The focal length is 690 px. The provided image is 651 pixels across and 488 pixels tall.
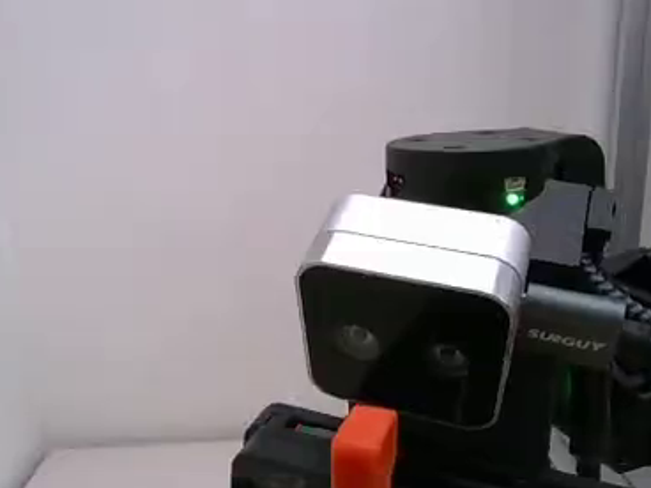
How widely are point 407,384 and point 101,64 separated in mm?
787

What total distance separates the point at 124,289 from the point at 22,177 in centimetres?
18.4

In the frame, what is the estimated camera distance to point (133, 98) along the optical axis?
2.787 feet

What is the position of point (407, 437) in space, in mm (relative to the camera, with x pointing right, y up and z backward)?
(21, -50, -174)

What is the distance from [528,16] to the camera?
0.834 m

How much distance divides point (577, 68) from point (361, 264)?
31.81 inches

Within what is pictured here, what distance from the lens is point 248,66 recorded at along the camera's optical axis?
84.3 centimetres

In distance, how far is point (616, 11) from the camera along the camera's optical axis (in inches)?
32.25

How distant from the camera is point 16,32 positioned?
0.829 metres

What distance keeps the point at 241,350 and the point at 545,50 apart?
0.542 m

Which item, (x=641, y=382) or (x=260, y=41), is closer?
(x=641, y=382)

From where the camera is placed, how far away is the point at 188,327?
92.7 cm

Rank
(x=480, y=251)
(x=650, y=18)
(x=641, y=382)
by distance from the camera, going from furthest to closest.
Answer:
(x=650, y=18)
(x=641, y=382)
(x=480, y=251)

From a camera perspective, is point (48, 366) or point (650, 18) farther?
point (48, 366)

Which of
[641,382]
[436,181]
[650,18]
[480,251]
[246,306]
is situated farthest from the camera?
[246,306]

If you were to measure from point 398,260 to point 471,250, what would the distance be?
0.014m

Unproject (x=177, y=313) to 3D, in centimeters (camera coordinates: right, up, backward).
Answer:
(-19.6, -9.4, -92.2)

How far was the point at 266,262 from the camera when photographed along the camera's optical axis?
903mm

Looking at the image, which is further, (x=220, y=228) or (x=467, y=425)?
(x=220, y=228)

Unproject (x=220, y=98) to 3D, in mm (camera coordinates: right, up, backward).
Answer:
(-126, 173, -852)

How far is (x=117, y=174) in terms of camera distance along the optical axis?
2.861 ft

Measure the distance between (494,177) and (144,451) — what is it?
0.863 meters

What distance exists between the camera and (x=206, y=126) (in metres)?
0.859
